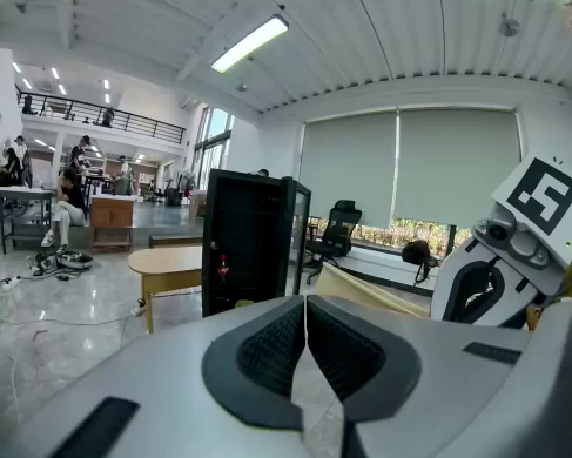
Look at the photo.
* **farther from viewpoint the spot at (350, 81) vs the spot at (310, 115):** The spot at (310, 115).
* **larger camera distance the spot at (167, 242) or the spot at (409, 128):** The spot at (167, 242).
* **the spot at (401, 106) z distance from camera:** 1.77 m.
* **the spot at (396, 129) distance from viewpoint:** 1.98 m.
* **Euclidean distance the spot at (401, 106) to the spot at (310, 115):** 1.49 m.
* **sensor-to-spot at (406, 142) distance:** 1.92 m.
